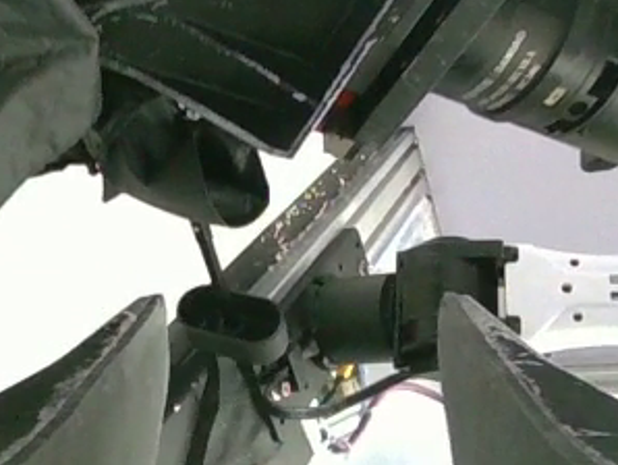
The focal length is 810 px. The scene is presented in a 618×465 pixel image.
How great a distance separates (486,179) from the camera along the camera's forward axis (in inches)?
33.03

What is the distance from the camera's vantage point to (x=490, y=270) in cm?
50.9

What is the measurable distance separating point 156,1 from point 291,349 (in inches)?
14.02

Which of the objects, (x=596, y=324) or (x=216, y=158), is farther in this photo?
(x=596, y=324)

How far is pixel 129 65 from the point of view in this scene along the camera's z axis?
0.751 feet

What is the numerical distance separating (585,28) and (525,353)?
150 millimetres

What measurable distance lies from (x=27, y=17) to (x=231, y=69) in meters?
0.06

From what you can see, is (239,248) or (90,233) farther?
(239,248)

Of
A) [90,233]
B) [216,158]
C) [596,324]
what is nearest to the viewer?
[216,158]

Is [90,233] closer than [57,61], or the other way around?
[57,61]

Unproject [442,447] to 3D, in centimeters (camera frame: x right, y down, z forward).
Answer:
(13.3, 21.3, 80.9)

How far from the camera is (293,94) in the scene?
0.23 metres

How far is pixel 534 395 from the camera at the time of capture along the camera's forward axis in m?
0.10

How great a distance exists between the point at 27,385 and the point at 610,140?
0.687 feet

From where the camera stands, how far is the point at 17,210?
0.36 m

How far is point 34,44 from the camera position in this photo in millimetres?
194

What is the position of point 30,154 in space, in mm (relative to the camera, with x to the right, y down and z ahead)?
(-70, -20, 204)

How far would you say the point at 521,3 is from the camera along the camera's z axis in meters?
0.22

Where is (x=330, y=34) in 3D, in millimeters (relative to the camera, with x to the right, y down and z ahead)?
(6, -54, 221)

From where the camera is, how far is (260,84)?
0.23 metres

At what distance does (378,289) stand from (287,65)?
339mm

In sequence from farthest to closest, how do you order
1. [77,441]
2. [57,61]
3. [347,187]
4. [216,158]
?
1. [347,187]
2. [216,158]
3. [57,61]
4. [77,441]

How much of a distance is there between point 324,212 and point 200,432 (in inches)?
9.30
